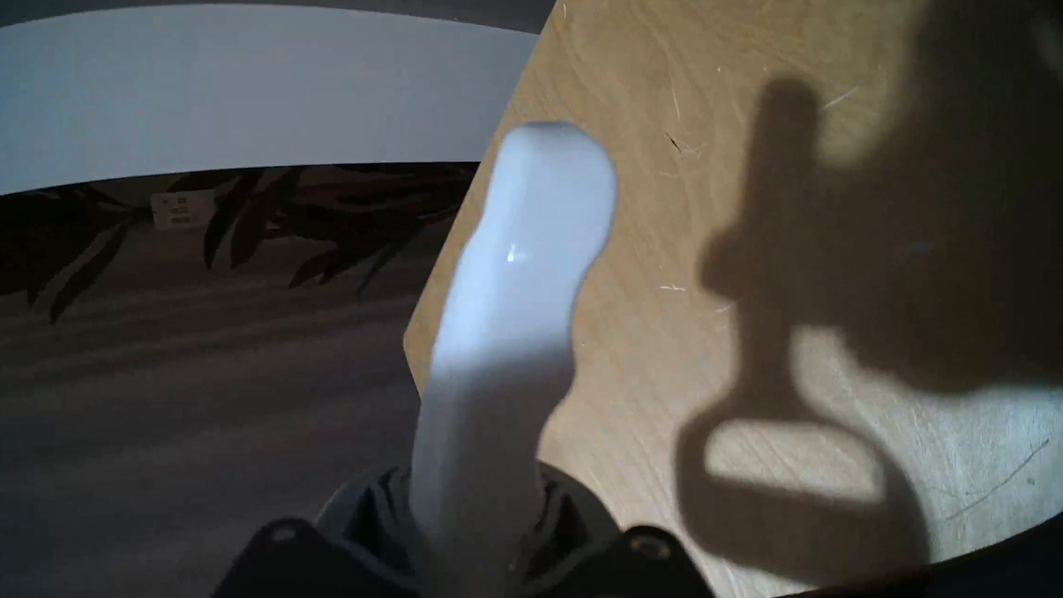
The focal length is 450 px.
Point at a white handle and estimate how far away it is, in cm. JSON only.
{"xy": [501, 370], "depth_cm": 8.2}
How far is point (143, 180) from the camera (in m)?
0.821
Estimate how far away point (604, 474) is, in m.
0.268
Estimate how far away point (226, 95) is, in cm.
44.0
